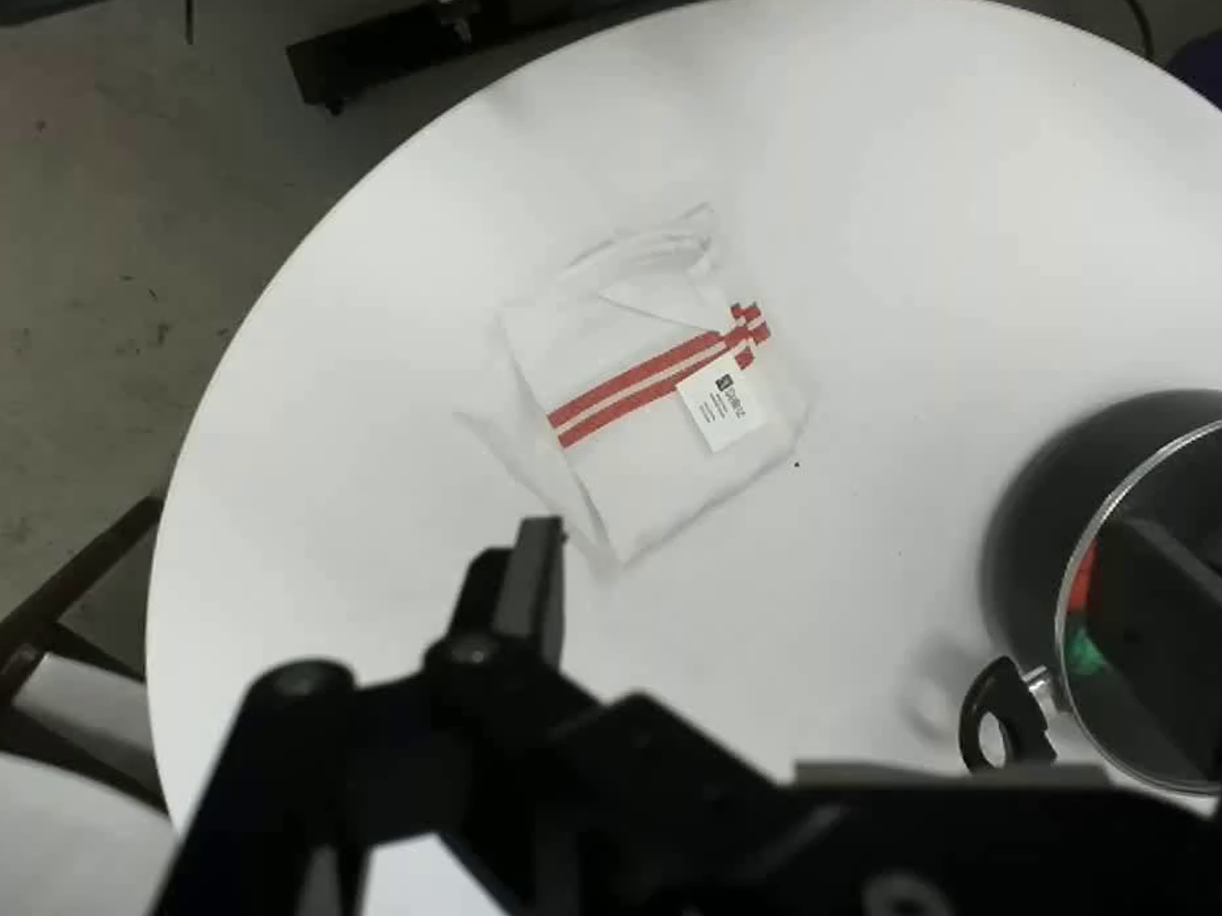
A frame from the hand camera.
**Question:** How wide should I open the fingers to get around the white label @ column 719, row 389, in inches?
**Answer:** 1.8

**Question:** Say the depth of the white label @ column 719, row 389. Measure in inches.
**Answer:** 24.2

